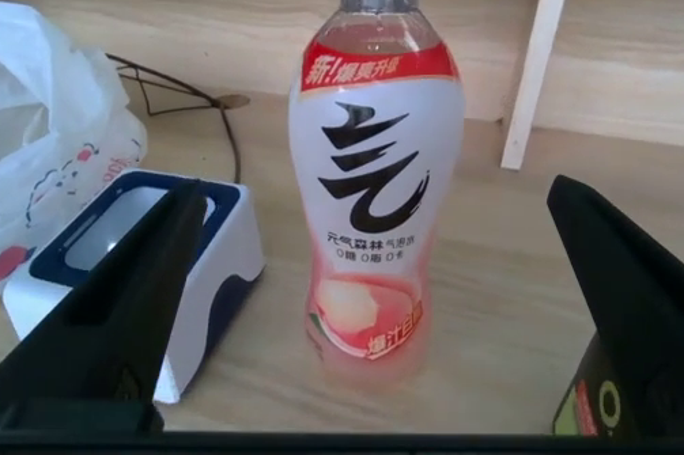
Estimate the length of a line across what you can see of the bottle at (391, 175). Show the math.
Physical size ≈ 5.6 cm
Edge pixels: (297, 175), (450, 175)
Size in the image = 450 - 297 = 153 px
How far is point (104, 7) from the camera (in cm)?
59.2
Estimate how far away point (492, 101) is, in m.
0.50
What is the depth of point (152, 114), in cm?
55.0
